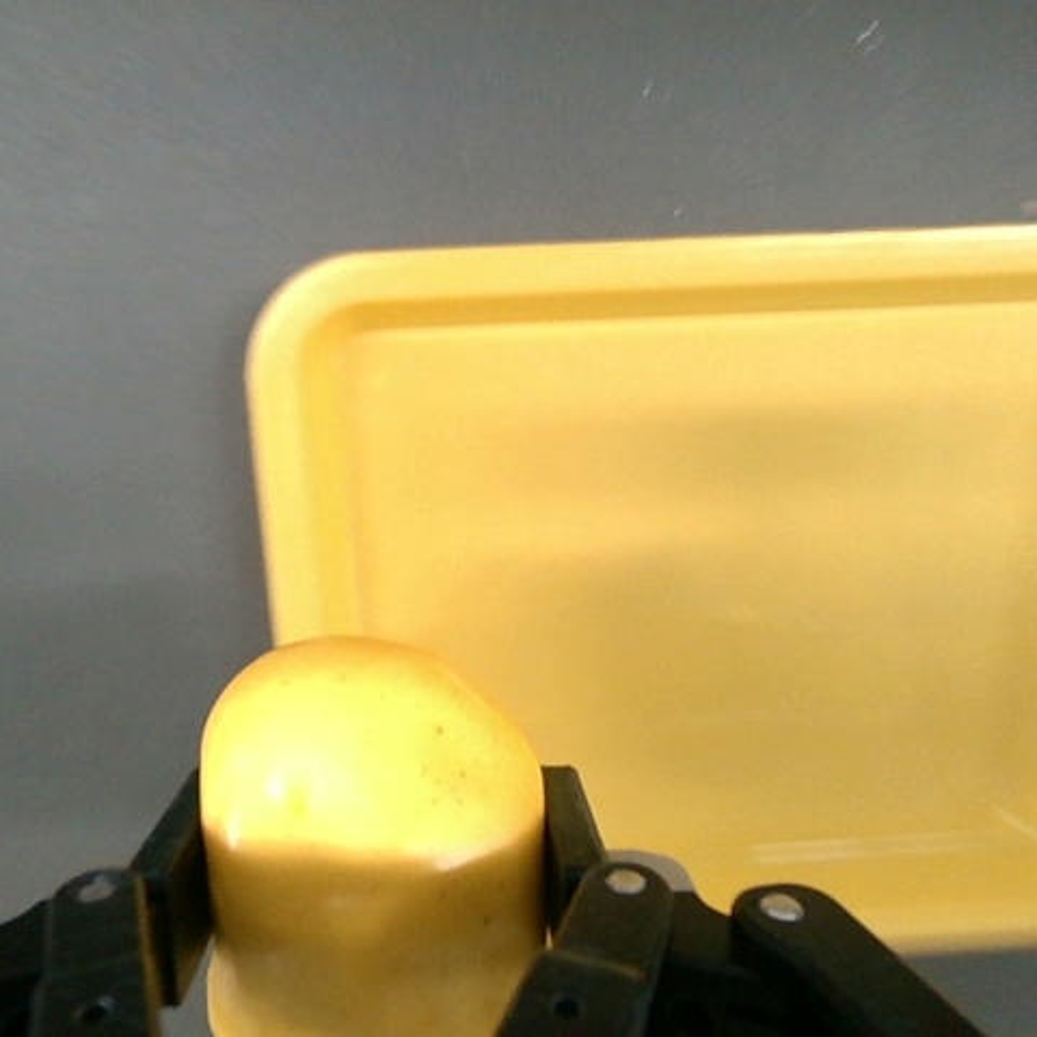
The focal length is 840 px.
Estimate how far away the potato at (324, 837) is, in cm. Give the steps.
True size ≈ 5.5 cm
Opposite edges: (204, 837), (543, 837)
Apparent size = 543 - 204 = 339 px
Distance from the camera = focal length · true size / apparent size = 840 · 5.5 / 339 = 13.6 cm
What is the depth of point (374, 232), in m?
0.277
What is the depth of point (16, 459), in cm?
29.3
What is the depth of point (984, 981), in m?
0.370
